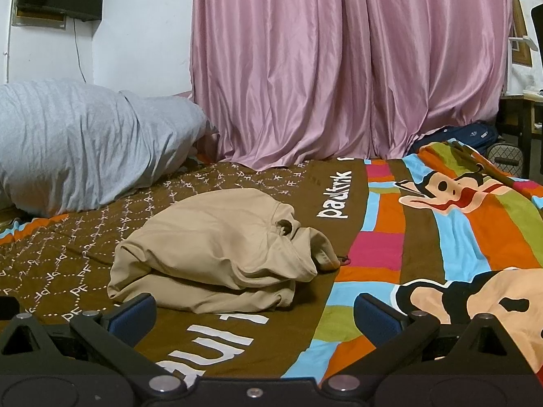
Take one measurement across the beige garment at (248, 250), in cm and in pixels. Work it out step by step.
Actual size ~ 28.2 cm
Endpoints: (115, 252), (332, 249)
Size in the image = sqrt((332 - 115)**2 + (252 - 249)**2) = 217 px
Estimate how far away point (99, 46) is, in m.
1.624
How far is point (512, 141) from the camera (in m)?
0.913
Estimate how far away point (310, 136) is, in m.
1.204
